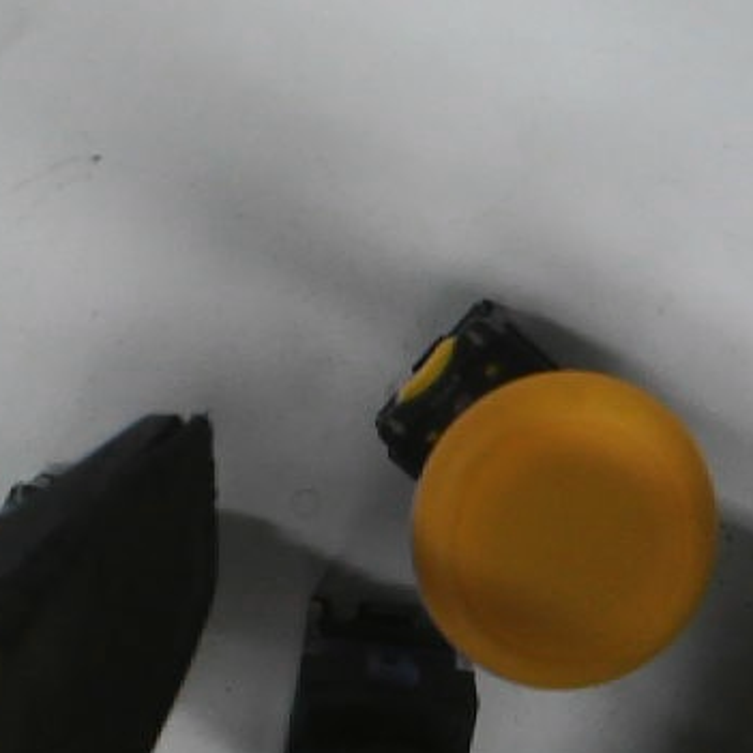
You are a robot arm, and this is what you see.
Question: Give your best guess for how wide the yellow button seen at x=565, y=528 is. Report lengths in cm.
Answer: ~3.9 centimetres

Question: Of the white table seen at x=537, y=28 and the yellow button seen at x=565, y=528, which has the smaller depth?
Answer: the yellow button

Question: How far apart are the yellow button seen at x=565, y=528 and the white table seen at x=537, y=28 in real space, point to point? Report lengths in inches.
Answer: ~4.2 inches

